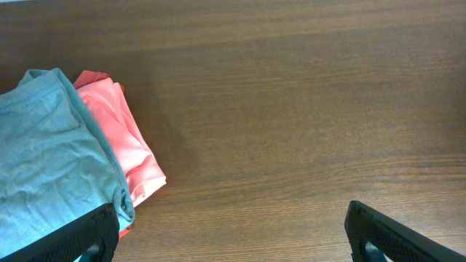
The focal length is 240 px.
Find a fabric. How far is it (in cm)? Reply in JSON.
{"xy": [100, 94], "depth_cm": 31.5}
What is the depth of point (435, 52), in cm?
39.4
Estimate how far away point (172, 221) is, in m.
0.32
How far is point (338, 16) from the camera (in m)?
0.42
